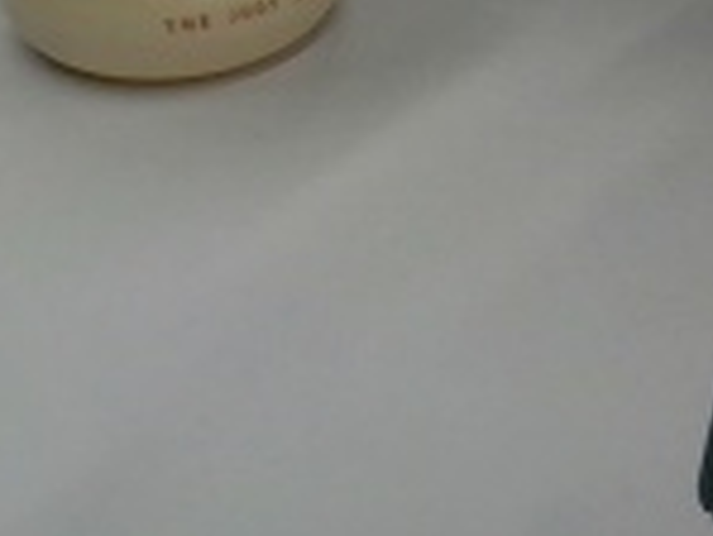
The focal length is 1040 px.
Find the depth of the spot at pixel (456, 303).
23 centimetres

Please estimate how far the spot at pixel (456, 303) lies from the spot at pixel (447, 78).
9 centimetres

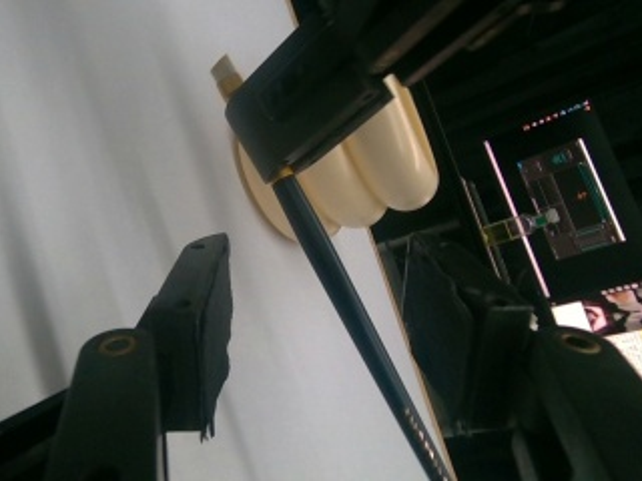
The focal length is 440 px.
Find the depth of the spot at pixel (560, 259).
161 centimetres

Please estimate how far the spot at pixel (330, 329) lies from the spot at pixel (87, 393).
26 centimetres

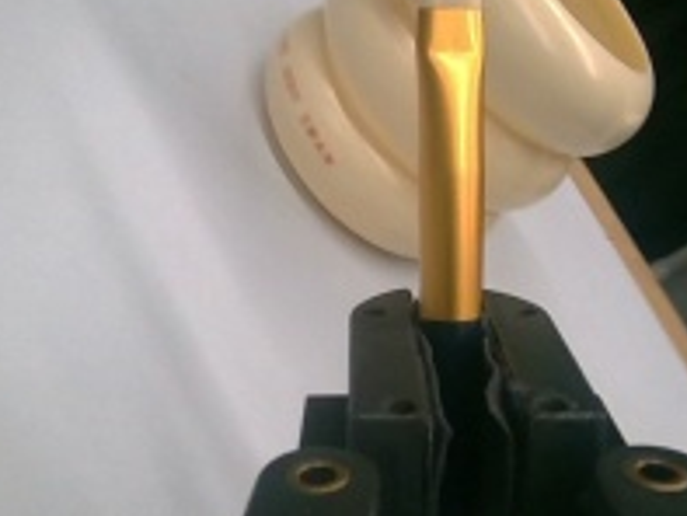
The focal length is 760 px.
Find the depth of the spot at pixel (61, 217).
19 centimetres

Please estimate how far the spot at pixel (61, 217) lies from the spot at pixel (57, 252).
1 centimetre

